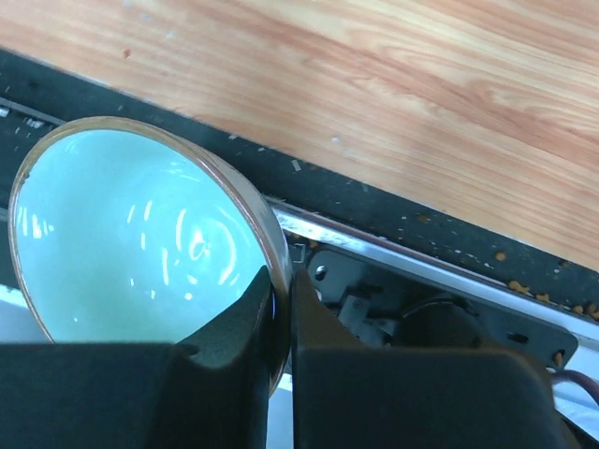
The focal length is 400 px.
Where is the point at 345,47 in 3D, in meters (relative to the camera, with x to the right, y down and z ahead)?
(0.026, -0.100, 0.226)

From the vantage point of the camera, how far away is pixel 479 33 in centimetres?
22.2

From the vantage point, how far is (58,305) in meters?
0.167

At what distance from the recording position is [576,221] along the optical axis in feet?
0.843

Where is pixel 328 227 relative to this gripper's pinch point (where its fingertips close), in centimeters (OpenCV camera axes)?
(2.5, -1.7, 11.5)

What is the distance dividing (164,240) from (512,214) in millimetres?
211

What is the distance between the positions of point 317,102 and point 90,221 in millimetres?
138

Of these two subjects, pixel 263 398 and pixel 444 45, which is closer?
pixel 263 398

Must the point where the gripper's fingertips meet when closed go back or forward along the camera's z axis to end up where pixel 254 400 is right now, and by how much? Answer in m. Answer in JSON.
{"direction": "back", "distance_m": 0.077}

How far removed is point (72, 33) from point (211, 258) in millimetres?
160

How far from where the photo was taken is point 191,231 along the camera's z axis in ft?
0.566

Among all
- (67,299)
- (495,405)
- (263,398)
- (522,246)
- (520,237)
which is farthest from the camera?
(522,246)

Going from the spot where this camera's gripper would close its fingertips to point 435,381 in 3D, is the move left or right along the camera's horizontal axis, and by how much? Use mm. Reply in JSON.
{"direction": "right", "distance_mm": 16}

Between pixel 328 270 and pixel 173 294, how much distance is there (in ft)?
0.376

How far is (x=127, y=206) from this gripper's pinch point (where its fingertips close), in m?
0.074

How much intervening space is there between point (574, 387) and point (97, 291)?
0.332 metres

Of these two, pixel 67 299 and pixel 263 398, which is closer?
pixel 263 398

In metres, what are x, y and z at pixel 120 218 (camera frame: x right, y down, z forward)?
(-0.076, -0.003, 0.171)

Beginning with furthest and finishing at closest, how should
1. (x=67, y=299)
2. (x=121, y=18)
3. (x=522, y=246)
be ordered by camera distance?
(x=522, y=246) > (x=121, y=18) > (x=67, y=299)

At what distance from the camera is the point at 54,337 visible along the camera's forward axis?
0.543 ft

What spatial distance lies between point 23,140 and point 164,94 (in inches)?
3.65

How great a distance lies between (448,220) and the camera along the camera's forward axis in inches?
10.89

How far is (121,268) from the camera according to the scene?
17.7 centimetres

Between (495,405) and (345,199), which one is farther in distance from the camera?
(345,199)

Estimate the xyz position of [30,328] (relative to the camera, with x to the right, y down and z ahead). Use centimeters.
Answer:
(-19.1, 7.4, 28.4)

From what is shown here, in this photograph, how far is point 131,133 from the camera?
13.7 centimetres

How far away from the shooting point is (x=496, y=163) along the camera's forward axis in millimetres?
245
